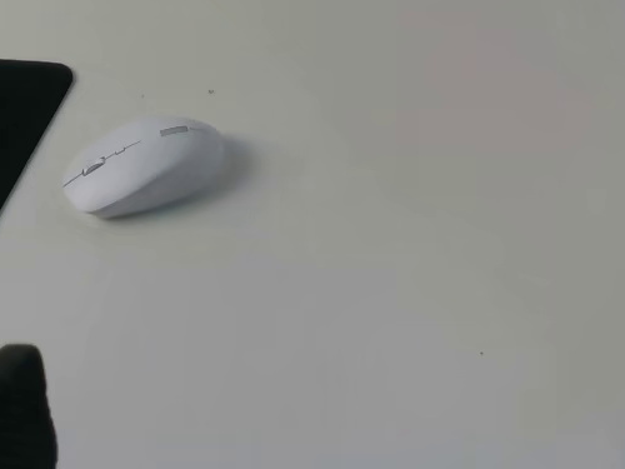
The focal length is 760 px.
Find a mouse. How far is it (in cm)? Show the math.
Position in the image: (145, 165)
Edges: (64, 188), (227, 140)
Size in the image = sqrt((227 - 64)^2 + (188 - 140)^2) = 170 px
Real size ≈ 10.6 cm
Depth = focal length * real size / size in the image = 760 * 10.6 / 170 = 47.4 cm
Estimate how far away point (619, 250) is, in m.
0.444
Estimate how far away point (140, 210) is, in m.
0.475
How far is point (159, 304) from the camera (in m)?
0.429
